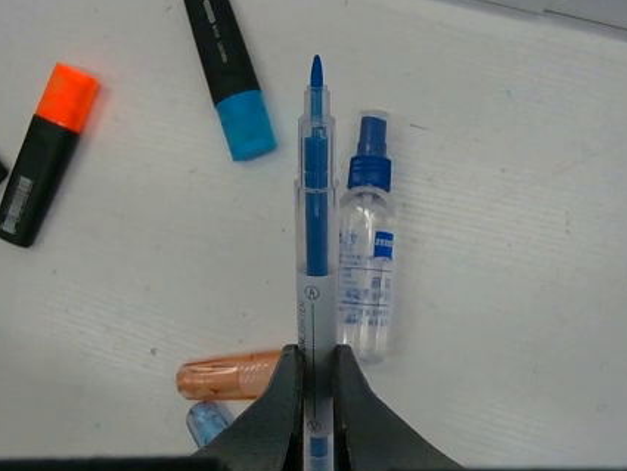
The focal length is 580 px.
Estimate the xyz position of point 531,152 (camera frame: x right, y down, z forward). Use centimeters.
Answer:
(11.9, -4.5, 31.6)

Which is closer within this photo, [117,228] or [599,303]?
[599,303]

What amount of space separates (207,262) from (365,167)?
103 millimetres

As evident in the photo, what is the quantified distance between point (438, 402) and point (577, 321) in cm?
8.7

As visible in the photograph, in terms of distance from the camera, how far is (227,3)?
1.082 ft

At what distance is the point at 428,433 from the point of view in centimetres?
30.8

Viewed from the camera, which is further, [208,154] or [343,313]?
[208,154]

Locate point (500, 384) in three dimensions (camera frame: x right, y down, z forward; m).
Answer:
(0.102, 0.081, 0.307)

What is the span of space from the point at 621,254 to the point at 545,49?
0.391 ft

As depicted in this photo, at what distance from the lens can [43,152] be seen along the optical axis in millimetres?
329

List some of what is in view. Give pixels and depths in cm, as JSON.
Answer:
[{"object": "blue pen", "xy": [313, 179], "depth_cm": 12.4}]

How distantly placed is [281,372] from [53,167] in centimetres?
25.9

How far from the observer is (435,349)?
1.023 feet

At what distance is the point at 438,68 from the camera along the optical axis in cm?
32.6

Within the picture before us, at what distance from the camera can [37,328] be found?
1.100 ft

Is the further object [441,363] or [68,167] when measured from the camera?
[68,167]

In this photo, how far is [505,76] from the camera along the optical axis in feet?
1.055

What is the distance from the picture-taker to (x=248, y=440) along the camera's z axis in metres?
0.085
